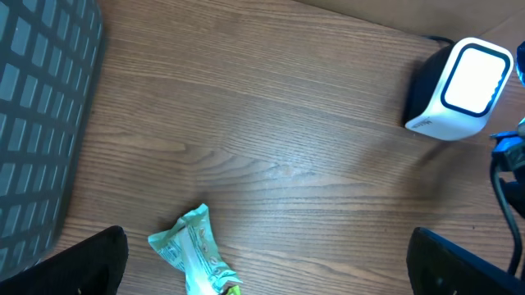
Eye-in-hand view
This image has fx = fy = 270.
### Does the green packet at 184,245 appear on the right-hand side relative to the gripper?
no

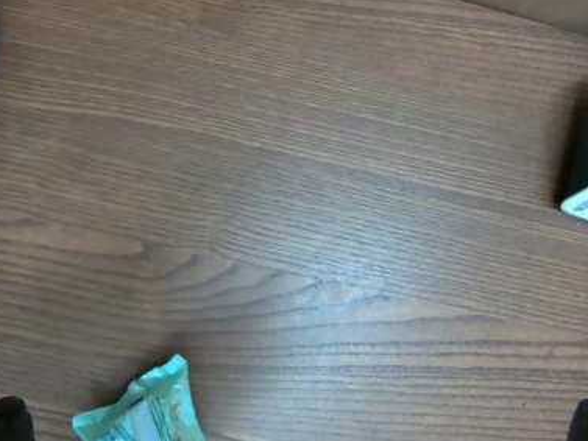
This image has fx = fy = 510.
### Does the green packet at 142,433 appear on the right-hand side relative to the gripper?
no

